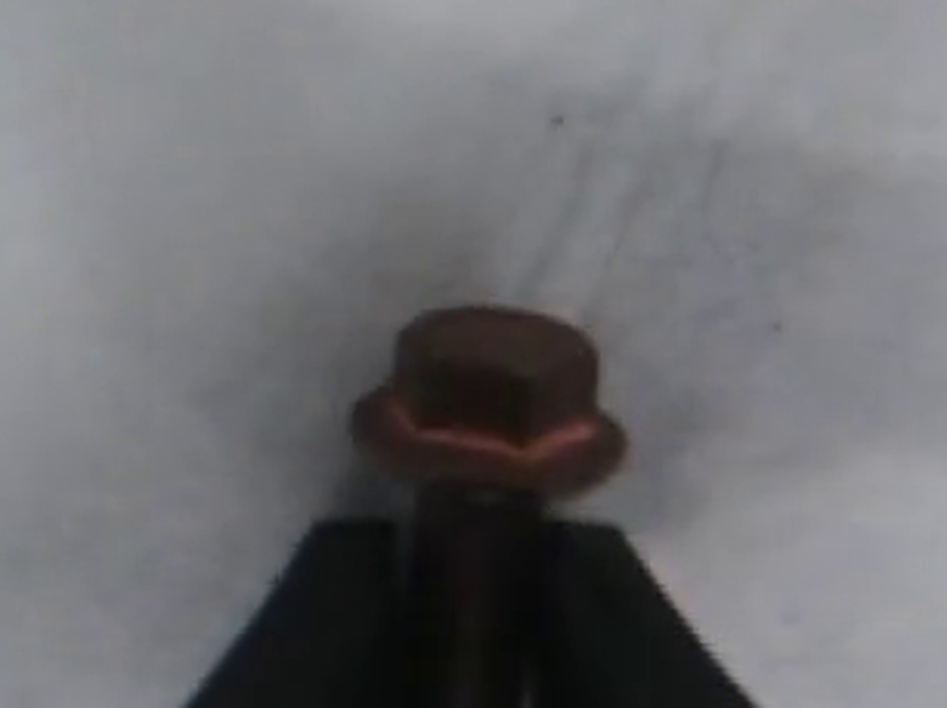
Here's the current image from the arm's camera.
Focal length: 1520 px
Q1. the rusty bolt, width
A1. 16 mm

